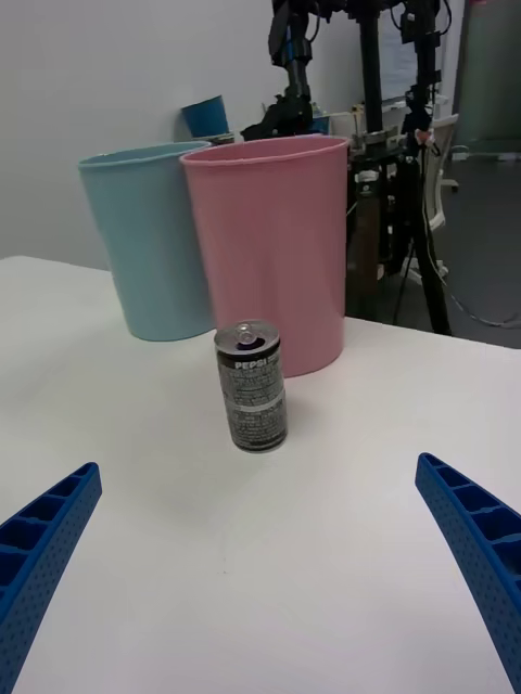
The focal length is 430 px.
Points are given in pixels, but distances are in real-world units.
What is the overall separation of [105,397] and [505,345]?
78.65 inches

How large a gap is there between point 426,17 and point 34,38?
1291mm

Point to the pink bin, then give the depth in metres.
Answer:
(270, 251), 0.386 metres

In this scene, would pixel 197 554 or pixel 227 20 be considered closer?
pixel 197 554

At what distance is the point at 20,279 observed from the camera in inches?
33.46

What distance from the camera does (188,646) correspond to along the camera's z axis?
24.1cm

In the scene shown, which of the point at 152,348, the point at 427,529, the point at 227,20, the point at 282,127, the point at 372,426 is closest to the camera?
the point at 427,529

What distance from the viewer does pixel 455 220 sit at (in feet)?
12.063

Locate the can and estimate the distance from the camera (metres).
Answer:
(250,387), 0.331 metres

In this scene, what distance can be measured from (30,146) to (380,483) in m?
1.649

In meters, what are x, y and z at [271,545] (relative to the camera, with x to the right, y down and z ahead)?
(0.011, 0.134, 0.290)

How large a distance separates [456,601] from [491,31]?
23.257 feet

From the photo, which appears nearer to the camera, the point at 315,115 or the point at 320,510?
the point at 320,510

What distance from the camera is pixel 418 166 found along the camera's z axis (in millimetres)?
824

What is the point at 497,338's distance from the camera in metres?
2.014

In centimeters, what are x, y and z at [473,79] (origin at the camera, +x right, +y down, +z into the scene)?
(287.0, -357.2, 554.6)

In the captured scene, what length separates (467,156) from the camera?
5924 mm

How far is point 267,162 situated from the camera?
13.49 inches

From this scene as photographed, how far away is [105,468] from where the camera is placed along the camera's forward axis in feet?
1.214
